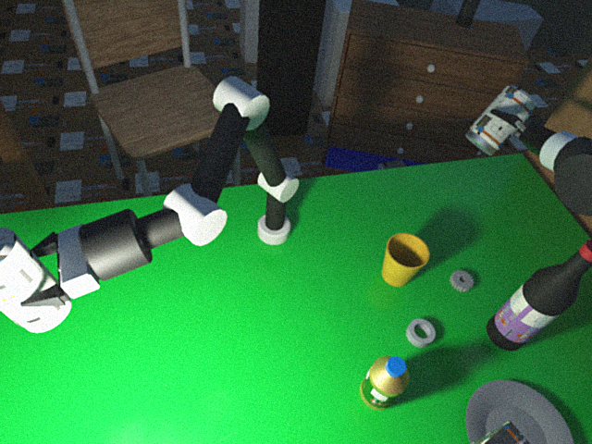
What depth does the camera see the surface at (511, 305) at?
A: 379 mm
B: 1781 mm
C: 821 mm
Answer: C
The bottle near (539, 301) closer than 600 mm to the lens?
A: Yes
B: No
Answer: B
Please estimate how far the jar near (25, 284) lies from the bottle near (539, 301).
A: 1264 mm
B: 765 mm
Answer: B
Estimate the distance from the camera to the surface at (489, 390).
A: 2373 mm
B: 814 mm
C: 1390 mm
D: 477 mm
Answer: B
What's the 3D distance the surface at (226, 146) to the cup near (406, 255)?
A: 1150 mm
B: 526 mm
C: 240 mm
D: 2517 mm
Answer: B
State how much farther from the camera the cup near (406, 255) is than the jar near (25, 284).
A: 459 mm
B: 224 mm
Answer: A
